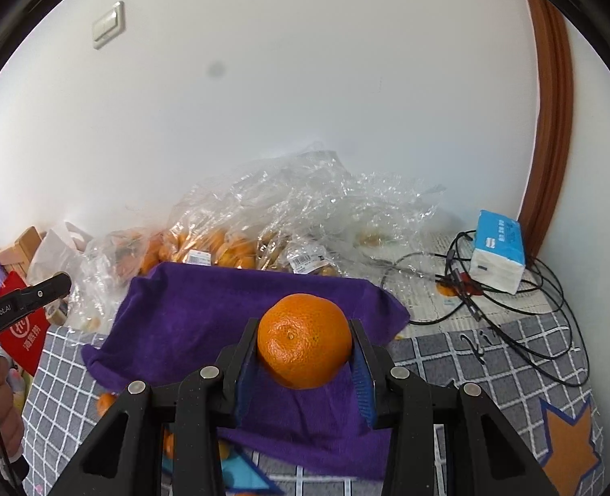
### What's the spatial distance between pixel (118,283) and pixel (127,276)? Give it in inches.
0.8 in

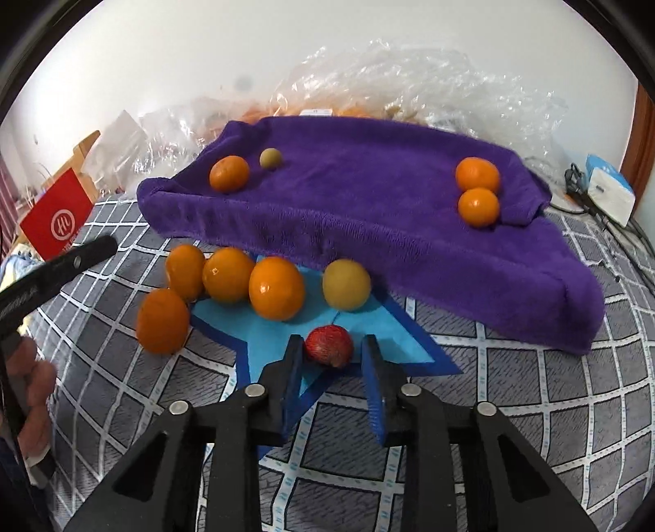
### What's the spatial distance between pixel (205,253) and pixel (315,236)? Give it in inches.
3.9 in

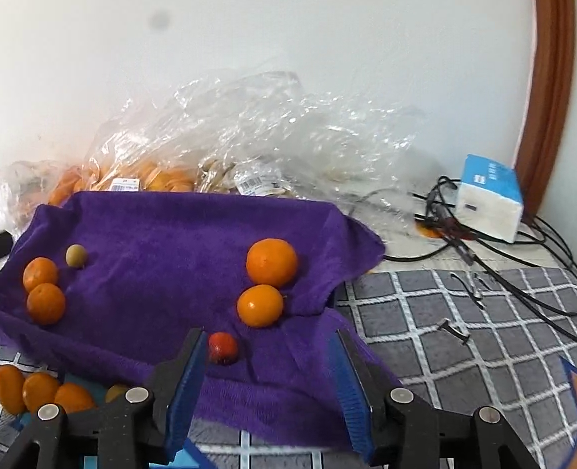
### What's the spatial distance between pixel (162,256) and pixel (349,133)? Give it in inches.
10.0 in

